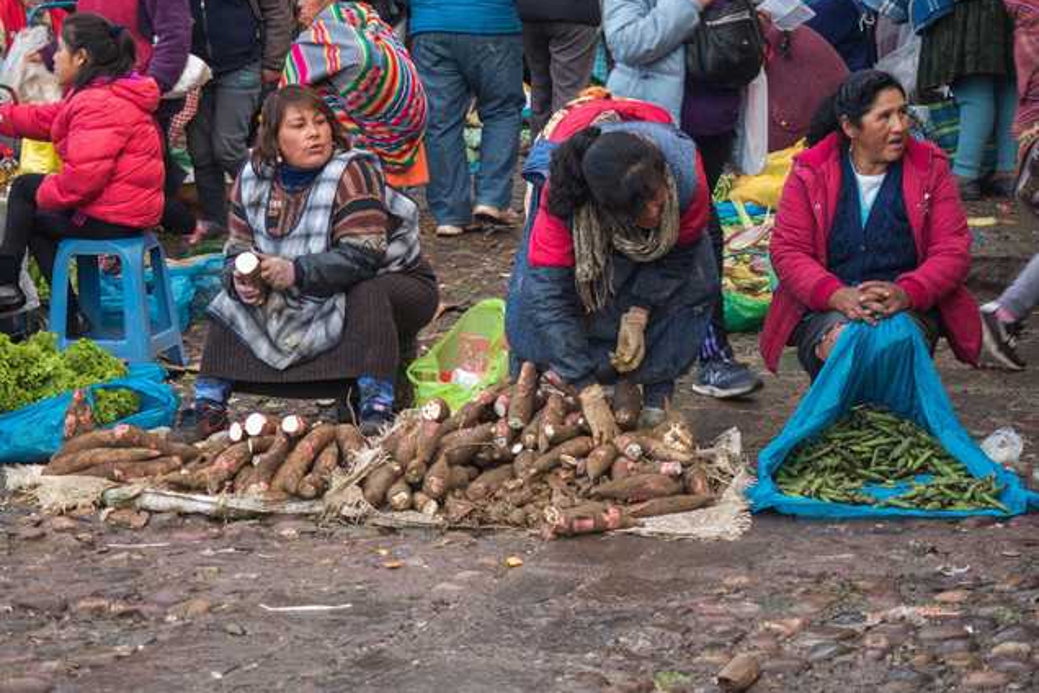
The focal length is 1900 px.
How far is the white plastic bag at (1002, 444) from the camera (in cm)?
635.5
